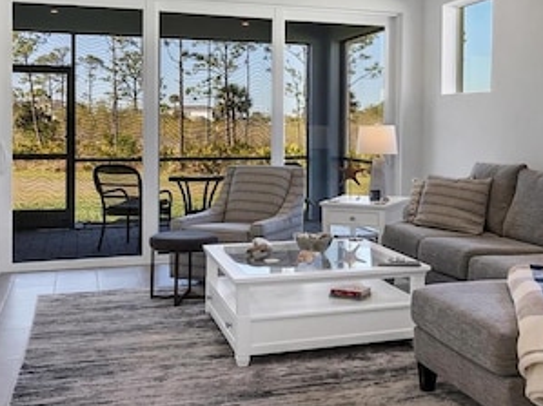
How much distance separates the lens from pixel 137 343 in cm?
410

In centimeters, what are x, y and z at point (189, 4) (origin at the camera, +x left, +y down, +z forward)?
(70, -173, 623)

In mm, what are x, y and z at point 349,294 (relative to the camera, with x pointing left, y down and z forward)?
(-435, 499, 4004)

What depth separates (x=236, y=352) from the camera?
12.1ft

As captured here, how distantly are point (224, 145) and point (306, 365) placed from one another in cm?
319

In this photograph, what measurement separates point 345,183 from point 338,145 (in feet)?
1.32

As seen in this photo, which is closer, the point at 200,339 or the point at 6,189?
the point at 200,339

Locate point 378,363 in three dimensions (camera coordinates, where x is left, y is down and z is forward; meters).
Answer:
(-0.54, 0.80, 3.65)

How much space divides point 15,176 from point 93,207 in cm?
66

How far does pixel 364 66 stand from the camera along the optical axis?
22.5 feet

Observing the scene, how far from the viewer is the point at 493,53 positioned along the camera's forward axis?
218 inches

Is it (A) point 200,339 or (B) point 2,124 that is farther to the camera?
(B) point 2,124

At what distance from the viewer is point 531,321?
2577mm

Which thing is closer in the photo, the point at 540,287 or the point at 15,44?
the point at 540,287

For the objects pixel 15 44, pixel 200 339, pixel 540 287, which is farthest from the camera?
pixel 15 44

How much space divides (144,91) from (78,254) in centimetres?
147

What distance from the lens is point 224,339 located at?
4108 millimetres

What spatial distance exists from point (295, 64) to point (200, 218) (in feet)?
6.30

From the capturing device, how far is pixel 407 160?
6.84 m

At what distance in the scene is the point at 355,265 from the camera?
4.05 meters

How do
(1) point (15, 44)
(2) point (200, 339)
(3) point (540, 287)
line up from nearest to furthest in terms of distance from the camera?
1. (3) point (540, 287)
2. (2) point (200, 339)
3. (1) point (15, 44)

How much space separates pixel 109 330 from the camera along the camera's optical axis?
436 cm

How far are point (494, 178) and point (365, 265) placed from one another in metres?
1.48
